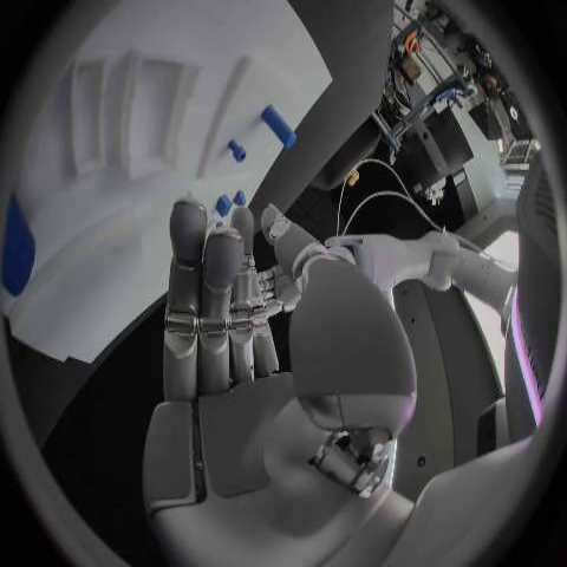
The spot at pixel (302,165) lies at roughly 40 cm from the camera.
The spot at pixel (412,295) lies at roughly 185 cm from the camera.
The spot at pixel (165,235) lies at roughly 17 cm from the camera.
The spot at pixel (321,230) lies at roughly 179 cm from the camera.
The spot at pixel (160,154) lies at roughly 9 cm from the camera.
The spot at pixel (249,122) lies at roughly 13 cm from the camera.
